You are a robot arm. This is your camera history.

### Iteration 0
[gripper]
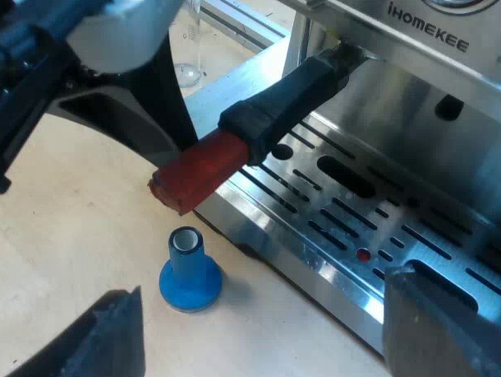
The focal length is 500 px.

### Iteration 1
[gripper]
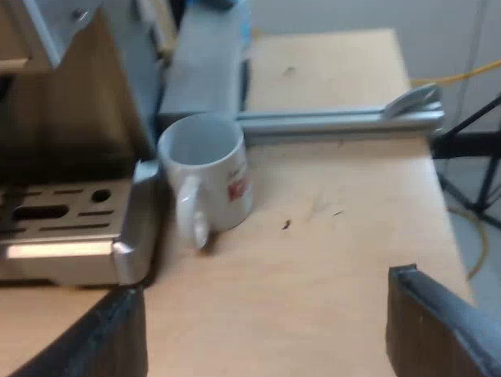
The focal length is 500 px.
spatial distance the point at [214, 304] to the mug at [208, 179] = 0.114 metres
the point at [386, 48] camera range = 0.752 metres

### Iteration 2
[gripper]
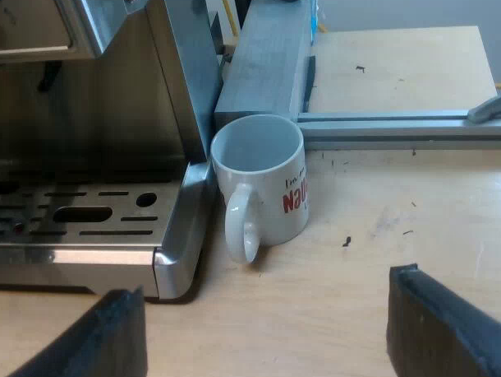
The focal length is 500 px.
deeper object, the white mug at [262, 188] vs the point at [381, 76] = The point at [381, 76]
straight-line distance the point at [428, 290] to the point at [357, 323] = 0.319 metres
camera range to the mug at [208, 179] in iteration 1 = 0.464 metres
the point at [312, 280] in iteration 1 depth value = 0.466 metres
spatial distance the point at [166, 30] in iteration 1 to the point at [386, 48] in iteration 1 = 0.340 metres
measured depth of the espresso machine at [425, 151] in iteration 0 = 0.399 metres
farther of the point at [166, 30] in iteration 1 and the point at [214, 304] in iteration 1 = The point at [166, 30] in iteration 1
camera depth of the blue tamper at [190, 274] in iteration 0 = 0.377 metres
